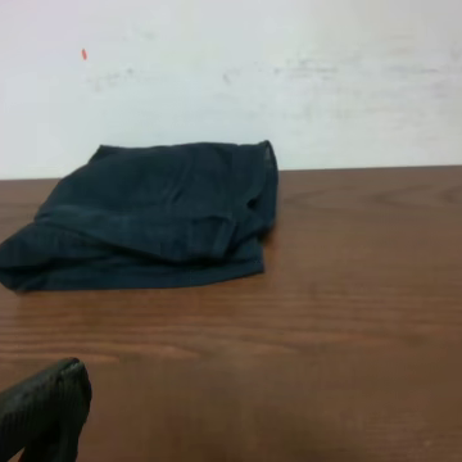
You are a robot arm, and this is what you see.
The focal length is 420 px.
The navy garment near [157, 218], relative to the gripper: left side or right side? Tell me briefly.
Answer: Looks like left.
find the forward offset of the navy garment from the fingertips along the gripper's pointing direction
(Unit: centimetres) Tell me briefly.
Answer: 28 cm or so.
